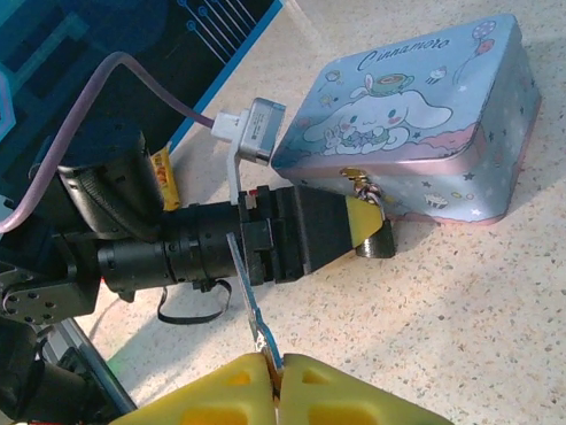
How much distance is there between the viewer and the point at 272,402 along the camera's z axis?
0.071 m

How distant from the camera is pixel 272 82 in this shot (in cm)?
66.4

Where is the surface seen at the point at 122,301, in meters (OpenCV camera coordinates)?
(-0.200, 0.111, 0.554)

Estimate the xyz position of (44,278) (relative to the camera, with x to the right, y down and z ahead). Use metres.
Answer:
(-0.152, 0.042, 0.281)

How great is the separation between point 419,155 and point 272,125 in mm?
104

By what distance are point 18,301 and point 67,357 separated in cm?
29.3

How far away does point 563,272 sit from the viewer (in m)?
0.260

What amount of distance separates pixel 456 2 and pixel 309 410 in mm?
526

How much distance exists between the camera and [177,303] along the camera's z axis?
0.478 metres

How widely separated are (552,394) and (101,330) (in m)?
0.482

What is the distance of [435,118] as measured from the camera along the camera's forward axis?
29.0 cm

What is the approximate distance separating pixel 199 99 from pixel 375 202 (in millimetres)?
610

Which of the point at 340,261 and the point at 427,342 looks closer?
the point at 427,342

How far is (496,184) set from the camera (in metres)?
0.289

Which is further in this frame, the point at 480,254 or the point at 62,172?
the point at 480,254

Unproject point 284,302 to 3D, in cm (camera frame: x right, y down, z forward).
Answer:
(0.1, 7.7, 38.3)

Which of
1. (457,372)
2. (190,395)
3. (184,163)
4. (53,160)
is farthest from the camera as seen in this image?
(184,163)

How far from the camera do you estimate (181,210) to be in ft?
0.996

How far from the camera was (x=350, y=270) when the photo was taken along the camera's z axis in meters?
0.359

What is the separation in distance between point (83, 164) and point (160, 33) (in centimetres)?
62.3

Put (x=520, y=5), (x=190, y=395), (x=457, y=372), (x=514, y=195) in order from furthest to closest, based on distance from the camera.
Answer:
(x=520, y=5), (x=514, y=195), (x=457, y=372), (x=190, y=395)

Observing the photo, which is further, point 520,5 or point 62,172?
point 520,5

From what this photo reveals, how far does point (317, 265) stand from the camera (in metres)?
0.291
